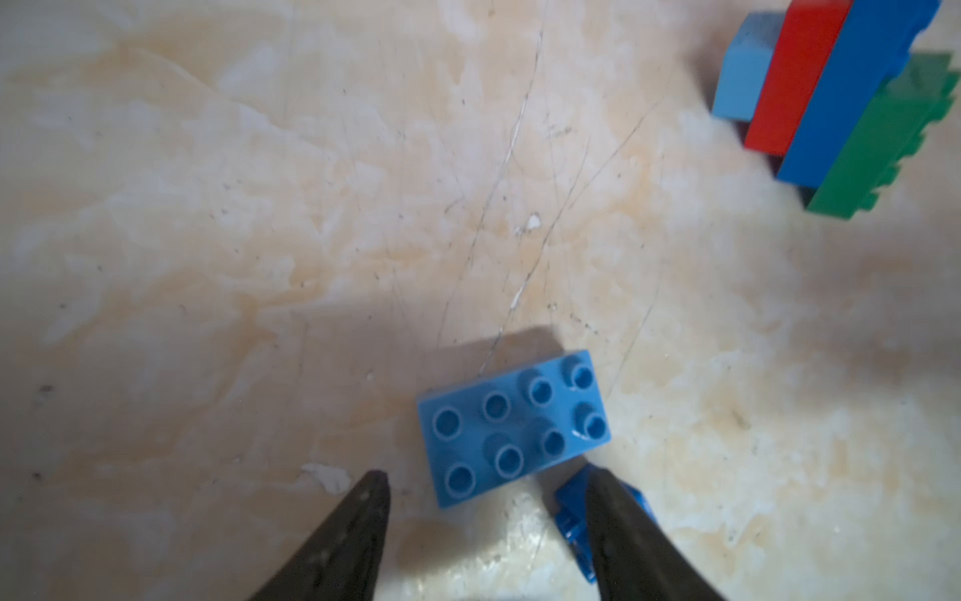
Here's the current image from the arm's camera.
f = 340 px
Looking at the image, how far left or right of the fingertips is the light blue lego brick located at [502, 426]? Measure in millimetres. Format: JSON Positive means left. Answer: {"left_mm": -5}
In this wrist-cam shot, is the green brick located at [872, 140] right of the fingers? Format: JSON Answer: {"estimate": true}
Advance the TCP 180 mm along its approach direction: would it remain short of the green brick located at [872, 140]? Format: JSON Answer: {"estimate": false}
